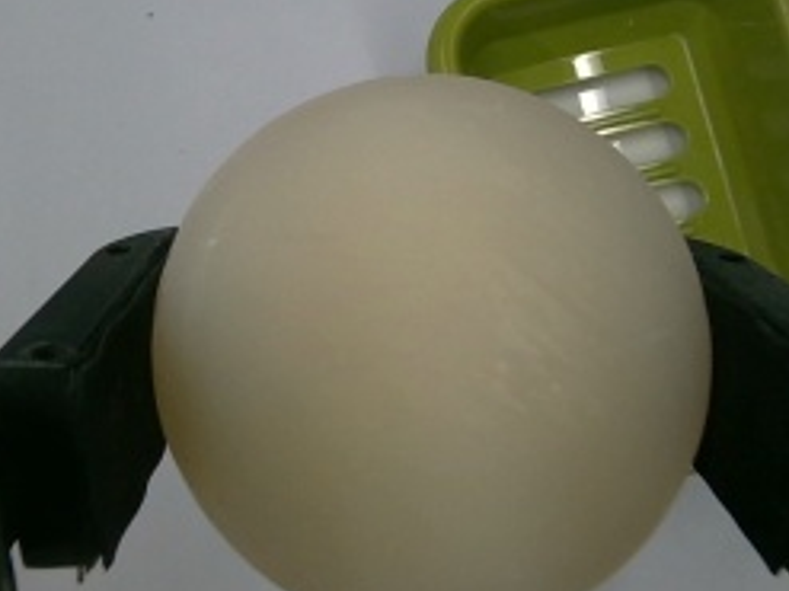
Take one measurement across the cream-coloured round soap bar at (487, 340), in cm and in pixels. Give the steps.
Real span: about 6.4 cm
Endpoints: (154, 340), (707, 340)
Span in pixels = 707 - 154 = 553 px
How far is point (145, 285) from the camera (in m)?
0.08
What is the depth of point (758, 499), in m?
0.07
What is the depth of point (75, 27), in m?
0.22
